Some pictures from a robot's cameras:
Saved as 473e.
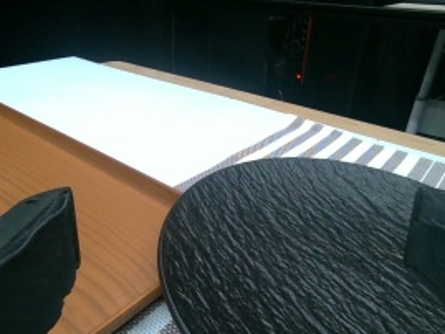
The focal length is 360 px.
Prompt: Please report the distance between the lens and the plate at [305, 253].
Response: 8.1 in

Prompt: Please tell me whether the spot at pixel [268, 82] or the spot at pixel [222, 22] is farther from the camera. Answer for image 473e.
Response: the spot at pixel [268, 82]

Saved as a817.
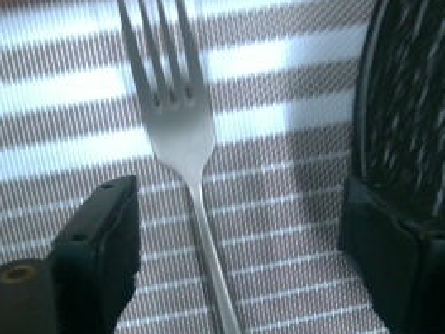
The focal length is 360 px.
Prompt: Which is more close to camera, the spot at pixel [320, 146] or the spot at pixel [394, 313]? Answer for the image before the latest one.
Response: the spot at pixel [394, 313]

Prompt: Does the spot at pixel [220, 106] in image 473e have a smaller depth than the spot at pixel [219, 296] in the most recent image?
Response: no

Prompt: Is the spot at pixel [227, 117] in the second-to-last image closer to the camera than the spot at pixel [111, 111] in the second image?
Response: no

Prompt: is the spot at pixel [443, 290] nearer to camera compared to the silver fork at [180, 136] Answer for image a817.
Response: yes

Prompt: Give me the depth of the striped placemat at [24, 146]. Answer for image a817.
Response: 5.0 in

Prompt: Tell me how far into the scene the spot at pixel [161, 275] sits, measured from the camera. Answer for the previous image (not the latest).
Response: 6.4 in

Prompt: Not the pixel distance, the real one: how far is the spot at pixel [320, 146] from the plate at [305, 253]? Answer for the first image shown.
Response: 7.3 in

